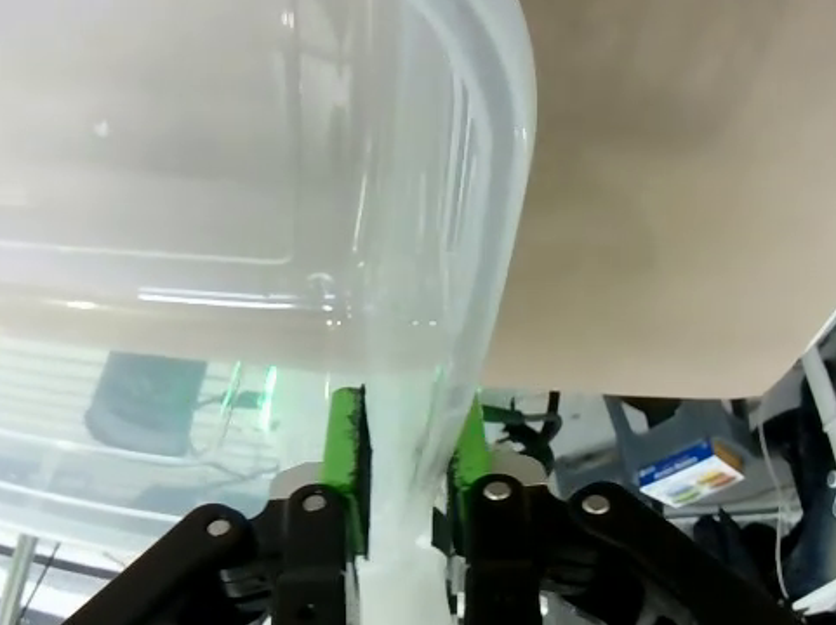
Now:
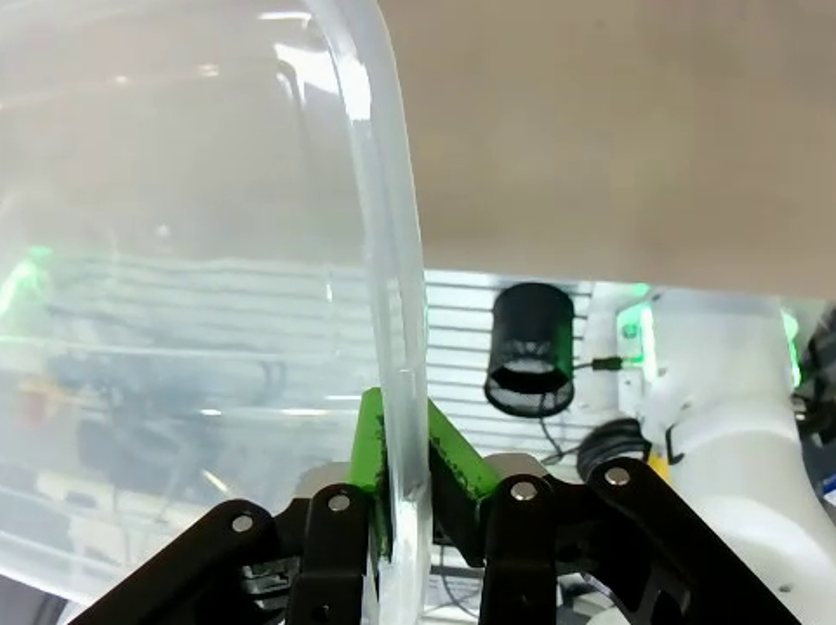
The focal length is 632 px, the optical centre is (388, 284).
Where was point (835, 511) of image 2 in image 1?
[658, 503]
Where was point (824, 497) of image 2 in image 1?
[642, 489]
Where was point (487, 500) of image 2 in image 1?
on the gripper
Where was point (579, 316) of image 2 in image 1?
hidden
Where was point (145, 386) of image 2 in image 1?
out of view
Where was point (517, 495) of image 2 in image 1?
on the gripper
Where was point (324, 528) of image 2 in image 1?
on the gripper
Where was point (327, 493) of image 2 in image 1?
on the gripper
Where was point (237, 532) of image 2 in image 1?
on the gripper
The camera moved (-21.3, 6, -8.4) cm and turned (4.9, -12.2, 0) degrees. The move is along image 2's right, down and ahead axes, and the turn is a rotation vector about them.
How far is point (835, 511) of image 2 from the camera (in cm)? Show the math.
Match in image 1: (658, 503)
Lens distortion: too large to triangulate
Estimated depth ≈ 125.3 cm
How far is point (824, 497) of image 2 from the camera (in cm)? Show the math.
Match in image 1: (642, 489)
Lens distortion: too large to triangulate
Estimated depth ≈ 121.3 cm
